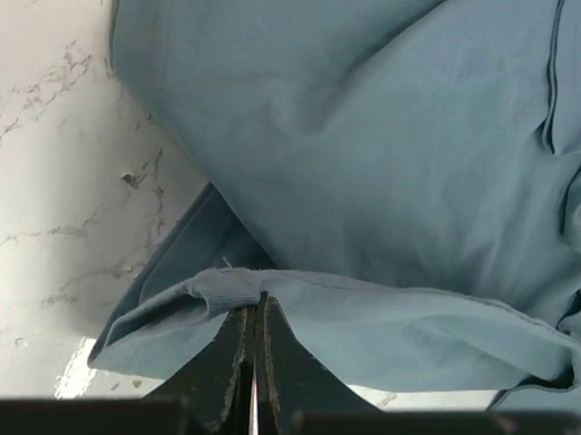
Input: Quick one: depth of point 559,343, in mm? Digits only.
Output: 391
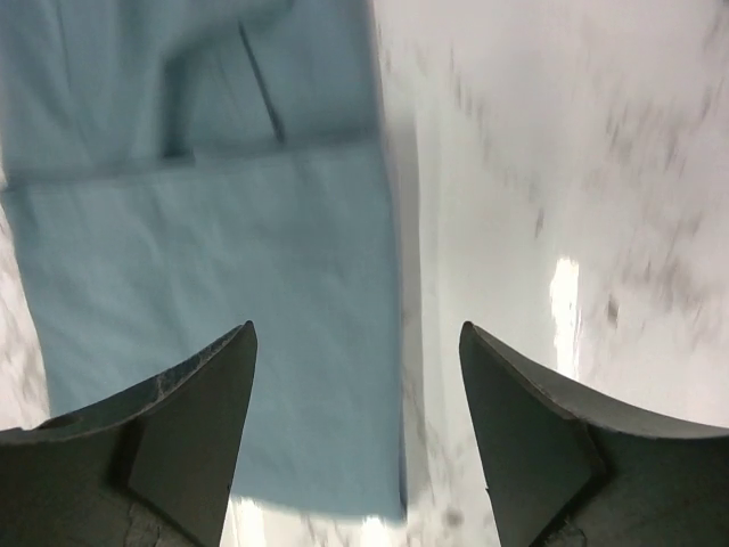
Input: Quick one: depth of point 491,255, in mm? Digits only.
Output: 228
